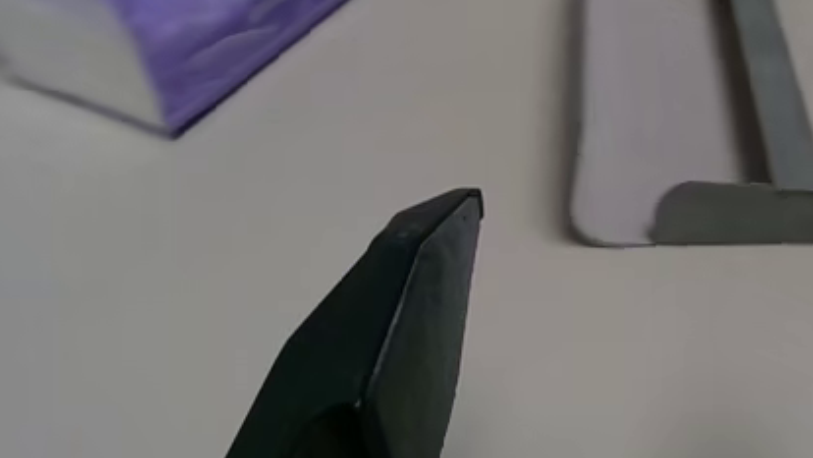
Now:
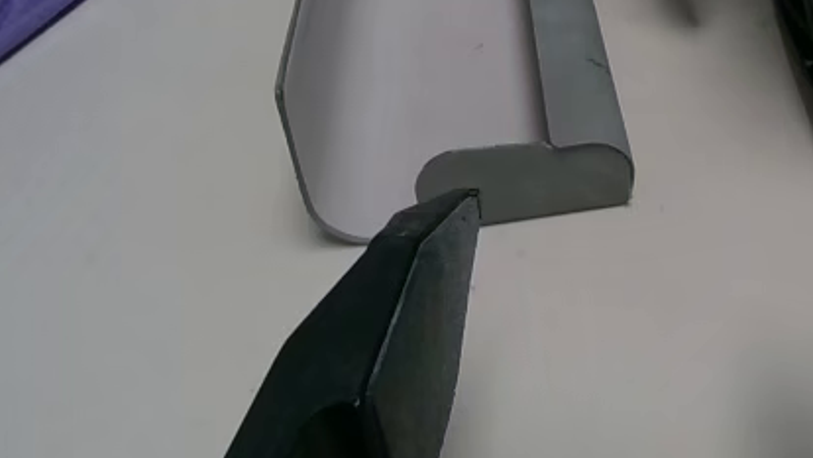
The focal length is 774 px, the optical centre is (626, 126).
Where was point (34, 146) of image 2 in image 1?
[321, 127]
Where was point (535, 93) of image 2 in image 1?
[738, 136]
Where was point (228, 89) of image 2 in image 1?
[475, 98]
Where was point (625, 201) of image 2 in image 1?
out of view
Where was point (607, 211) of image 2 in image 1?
[809, 247]
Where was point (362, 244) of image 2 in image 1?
[607, 247]
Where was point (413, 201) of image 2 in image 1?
[645, 217]
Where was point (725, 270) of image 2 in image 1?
out of view
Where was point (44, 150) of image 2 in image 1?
[330, 132]
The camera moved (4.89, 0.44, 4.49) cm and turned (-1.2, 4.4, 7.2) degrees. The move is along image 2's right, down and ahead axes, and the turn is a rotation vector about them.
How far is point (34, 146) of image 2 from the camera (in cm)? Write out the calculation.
Match in image 1: (321, 127)
Lens distortion: too large to triangulate
Depth by eye: about 24.2 cm
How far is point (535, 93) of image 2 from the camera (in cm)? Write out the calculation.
Match in image 1: (738, 136)
Lens distortion: small
Corrected for the turn = (738, 136) rotated by (1.2, -4.4, -7.2) degrees = (677, 110)
Parallax in x = 677 - 535 = 142 px
Pixels from centre = 677 - 626 = 51 px
Depth = (focal length * move right - pixels from centre * move ahead) / parallax = (774 * 4.89 - 51 * 4.49) / 142 = (3784.86 - 228.99) / 142 = 3555.87 / 142 = 25.0 cm
